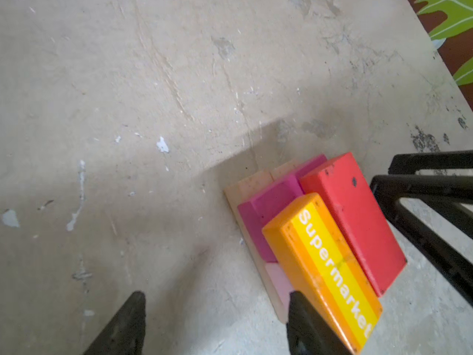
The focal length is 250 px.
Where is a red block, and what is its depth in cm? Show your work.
Position in the image: (338, 180)
Endpoints: (322, 164), (397, 276)
Apparent span = sqrt((397 - 322)^2 + (276 - 164)^2) = 135 px
Actual span ≈ 6.3 cm
Depth = focal length * actual span / apparent span = 250 * 6.3 / 135 = 11.7 cm
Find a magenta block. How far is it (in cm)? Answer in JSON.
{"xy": [271, 200], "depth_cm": 12.0}
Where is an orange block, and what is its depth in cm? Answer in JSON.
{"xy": [318, 262], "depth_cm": 10.5}
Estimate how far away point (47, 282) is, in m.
0.100
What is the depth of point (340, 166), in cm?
12.5
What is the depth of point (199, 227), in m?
0.133
